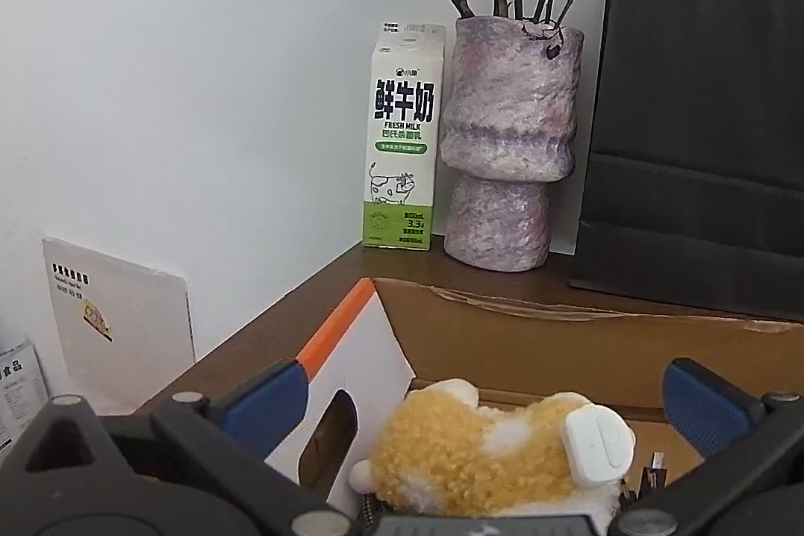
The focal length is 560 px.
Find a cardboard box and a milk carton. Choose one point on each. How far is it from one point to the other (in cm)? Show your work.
Cardboard box: pixel (393, 337), depth ~ 31.8 cm
Milk carton: pixel (409, 54), depth ~ 53.2 cm
Offset across the image ~ 23.5 cm
Depth offset = 53.2 - 31.8 = 21.4 cm
Total distance = sqrt(offset across the image**2 + depth offset**2) = sqrt(23.5**2 + 21.4**2) = 31.8 cm
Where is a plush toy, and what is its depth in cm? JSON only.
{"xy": [446, 455], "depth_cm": 19.0}
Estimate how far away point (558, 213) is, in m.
0.593
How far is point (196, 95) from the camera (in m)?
0.701
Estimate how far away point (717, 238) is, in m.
0.492
